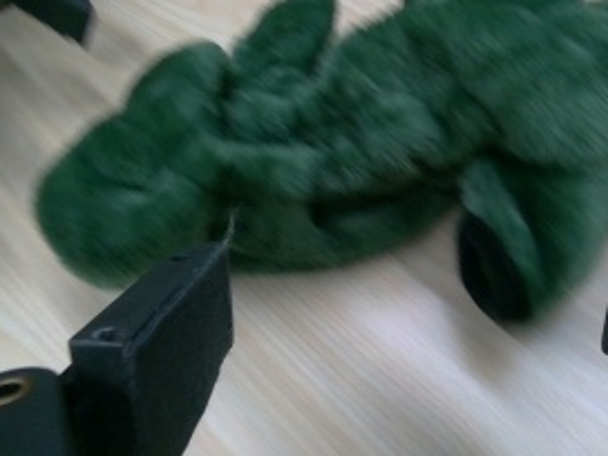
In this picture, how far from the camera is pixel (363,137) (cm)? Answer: 16.2 centimetres
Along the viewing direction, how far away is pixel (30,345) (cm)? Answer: 18.4 centimetres
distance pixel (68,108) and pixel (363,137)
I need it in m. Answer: 0.163 metres
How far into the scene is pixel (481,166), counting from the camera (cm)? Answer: 15.4 centimetres
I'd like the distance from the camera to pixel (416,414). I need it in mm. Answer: 148 millimetres
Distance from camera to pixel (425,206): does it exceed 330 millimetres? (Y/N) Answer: N
